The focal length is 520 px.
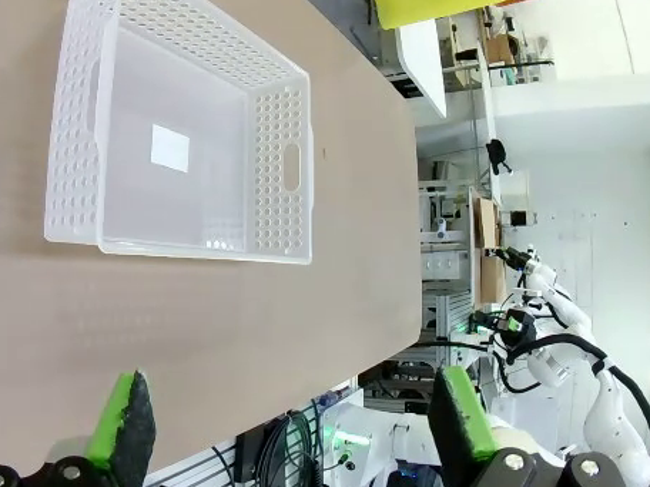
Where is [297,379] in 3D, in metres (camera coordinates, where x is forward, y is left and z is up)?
(0.650, 0.034, -0.175)

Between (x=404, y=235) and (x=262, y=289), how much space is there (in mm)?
573

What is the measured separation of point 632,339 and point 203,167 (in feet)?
15.505

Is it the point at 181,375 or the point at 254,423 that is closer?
the point at 181,375

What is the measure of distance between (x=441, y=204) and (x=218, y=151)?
3466 millimetres

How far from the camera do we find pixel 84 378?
352 millimetres

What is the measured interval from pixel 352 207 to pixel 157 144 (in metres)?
0.454

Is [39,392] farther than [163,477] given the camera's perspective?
No

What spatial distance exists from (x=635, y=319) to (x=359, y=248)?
428.7 cm

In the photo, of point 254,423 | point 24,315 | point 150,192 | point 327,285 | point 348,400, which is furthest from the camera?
point 348,400

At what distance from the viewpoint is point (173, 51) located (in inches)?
17.82

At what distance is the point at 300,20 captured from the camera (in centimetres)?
69.7

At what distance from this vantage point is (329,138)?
2.522 feet

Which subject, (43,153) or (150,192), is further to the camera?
(150,192)

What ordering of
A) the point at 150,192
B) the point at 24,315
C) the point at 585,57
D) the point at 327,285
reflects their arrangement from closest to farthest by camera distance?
the point at 24,315, the point at 150,192, the point at 327,285, the point at 585,57

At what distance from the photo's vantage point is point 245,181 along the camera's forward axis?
0.561m

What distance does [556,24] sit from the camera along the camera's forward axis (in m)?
3.790

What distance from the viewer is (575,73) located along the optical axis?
12.339ft

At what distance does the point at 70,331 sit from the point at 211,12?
0.920 ft

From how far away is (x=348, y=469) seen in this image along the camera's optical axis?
1.075 meters

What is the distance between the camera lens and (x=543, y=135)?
4.128 m

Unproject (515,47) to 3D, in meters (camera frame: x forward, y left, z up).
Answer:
(3.930, -1.617, 1.624)

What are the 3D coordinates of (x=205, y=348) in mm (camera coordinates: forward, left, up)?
(488, 115, -103)
